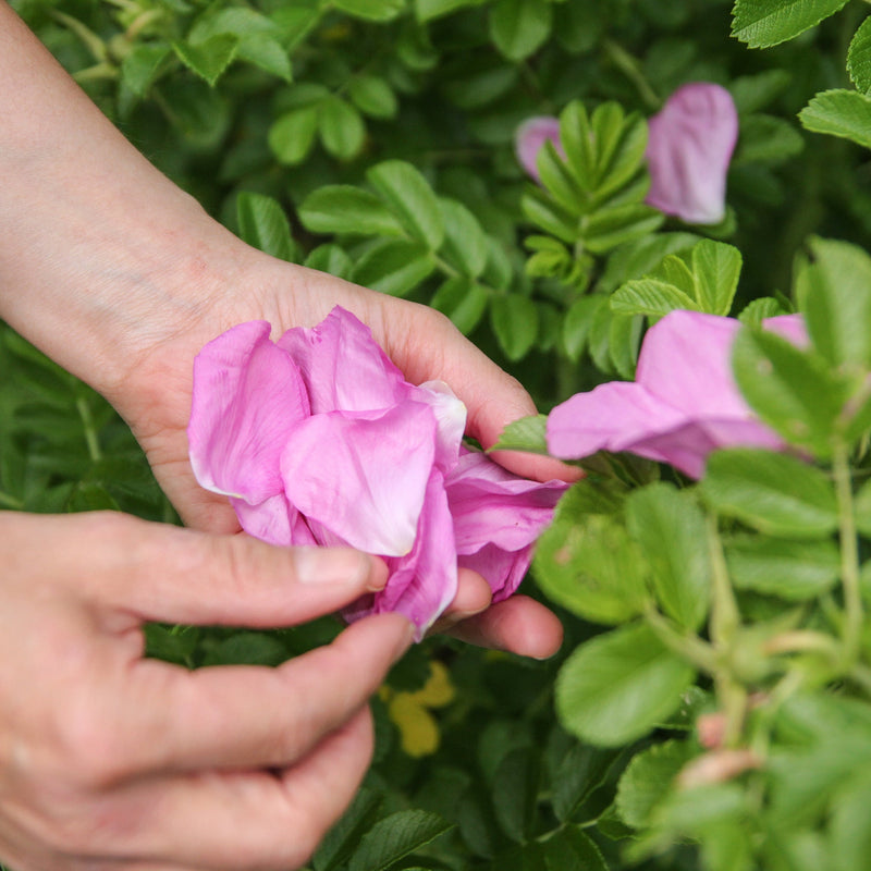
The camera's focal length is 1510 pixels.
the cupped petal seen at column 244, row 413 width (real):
3.4 cm
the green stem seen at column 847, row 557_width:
0.4 cm
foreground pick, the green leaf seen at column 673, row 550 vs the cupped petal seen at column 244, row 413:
the green leaf
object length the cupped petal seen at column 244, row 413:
5.2 cm
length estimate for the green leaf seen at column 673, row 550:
3.4 cm
